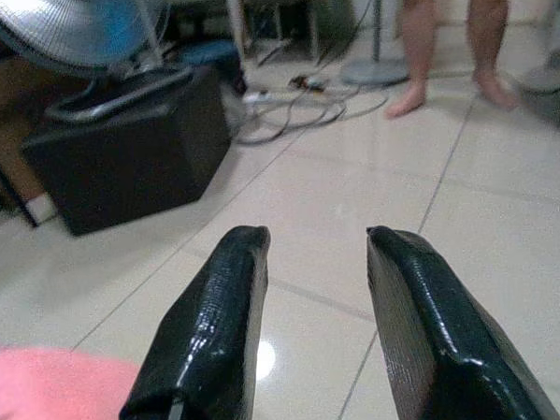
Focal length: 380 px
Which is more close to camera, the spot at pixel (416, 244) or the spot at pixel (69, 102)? the spot at pixel (416, 244)
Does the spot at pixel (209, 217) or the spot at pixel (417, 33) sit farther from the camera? the spot at pixel (417, 33)
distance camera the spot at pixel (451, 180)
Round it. roughly 106 centimeters
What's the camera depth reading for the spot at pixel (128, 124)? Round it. roughly 92 centimeters
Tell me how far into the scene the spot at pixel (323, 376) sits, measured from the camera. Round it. roughly 69 centimeters
